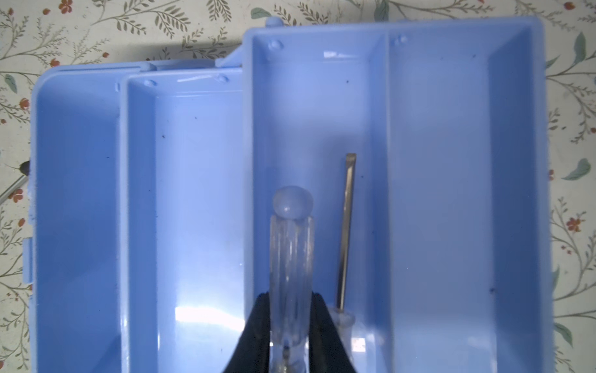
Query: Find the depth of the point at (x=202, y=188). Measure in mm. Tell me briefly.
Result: The camera is separated from the point at (x=202, y=188) by 147 millimeters.
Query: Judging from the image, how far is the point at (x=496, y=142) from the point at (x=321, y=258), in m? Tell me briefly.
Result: The Euclidean distance from the point at (x=496, y=142) to the point at (x=321, y=258) measures 0.098 meters.
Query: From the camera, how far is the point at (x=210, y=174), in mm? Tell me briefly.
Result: Relative to the camera, the point at (x=210, y=174) sits at a depth of 146 millimeters.
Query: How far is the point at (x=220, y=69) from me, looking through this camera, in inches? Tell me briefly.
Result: Seen from the camera, the point at (x=220, y=69) lies at a depth of 5.0 inches.
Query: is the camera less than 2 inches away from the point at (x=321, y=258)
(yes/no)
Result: no
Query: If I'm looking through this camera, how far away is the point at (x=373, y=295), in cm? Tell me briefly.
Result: The estimated depth of the point at (x=373, y=295) from the camera is 11.5 centimeters.
